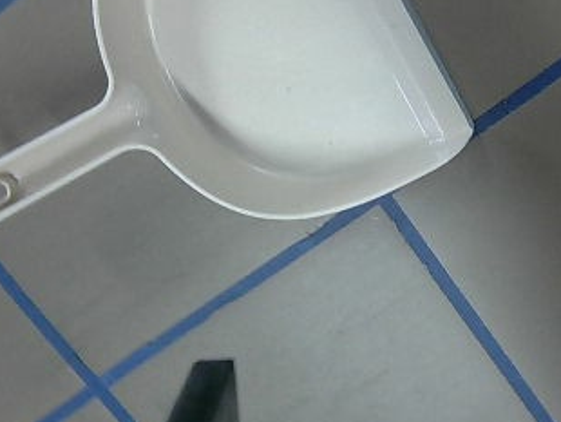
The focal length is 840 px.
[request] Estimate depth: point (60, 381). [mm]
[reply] 599 mm
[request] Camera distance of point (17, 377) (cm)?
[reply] 60.3 cm
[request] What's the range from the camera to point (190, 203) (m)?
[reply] 0.562 m
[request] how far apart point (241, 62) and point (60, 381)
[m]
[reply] 0.256 m
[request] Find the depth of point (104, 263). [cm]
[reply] 57.8 cm
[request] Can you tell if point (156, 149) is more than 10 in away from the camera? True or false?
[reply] true
